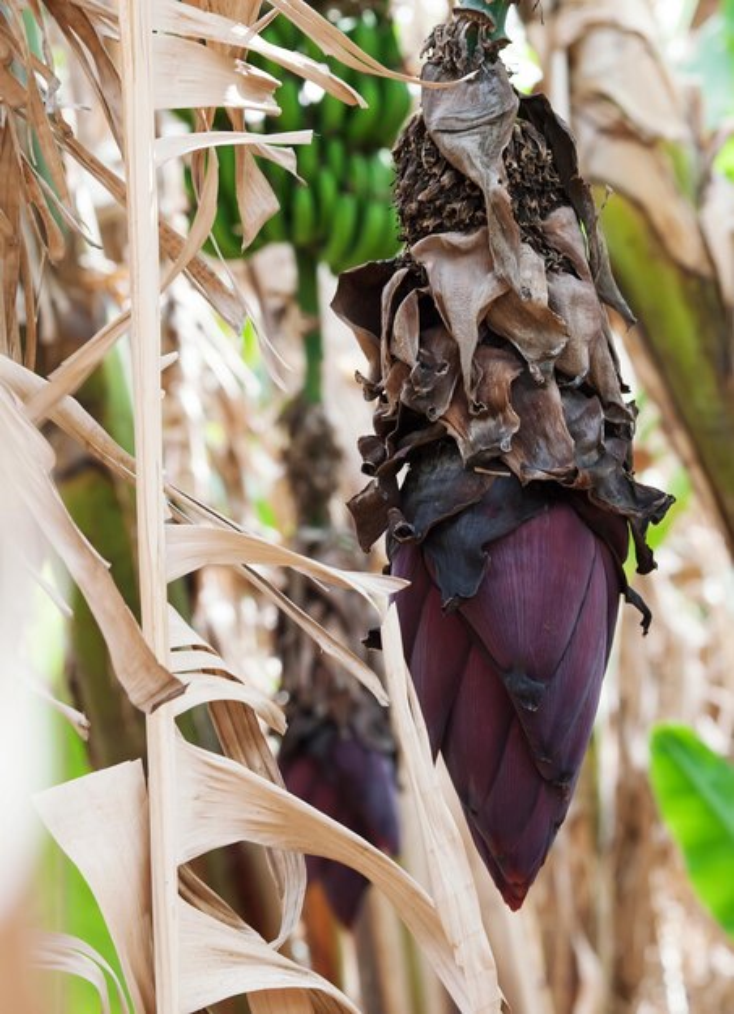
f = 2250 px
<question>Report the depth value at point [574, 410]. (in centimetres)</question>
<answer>120.4 centimetres</answer>
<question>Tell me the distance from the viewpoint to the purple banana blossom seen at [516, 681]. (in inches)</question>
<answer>46.0 inches</answer>
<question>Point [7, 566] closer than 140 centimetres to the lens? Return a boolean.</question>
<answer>true</answer>
